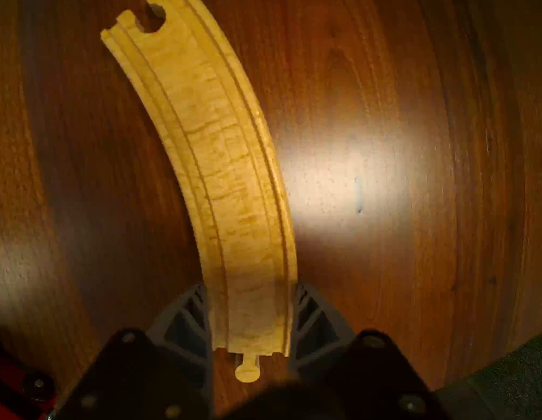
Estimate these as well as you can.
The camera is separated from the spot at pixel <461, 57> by 11.4 centimeters.
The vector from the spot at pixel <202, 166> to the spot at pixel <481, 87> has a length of 14.1 centimeters.
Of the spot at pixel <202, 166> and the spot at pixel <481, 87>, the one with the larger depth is the spot at pixel <481, 87>.
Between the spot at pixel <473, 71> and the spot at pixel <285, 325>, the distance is 15.2 centimeters.
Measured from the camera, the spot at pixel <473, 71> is 11.6 centimeters away.
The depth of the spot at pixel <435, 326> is 13.6 centimeters.
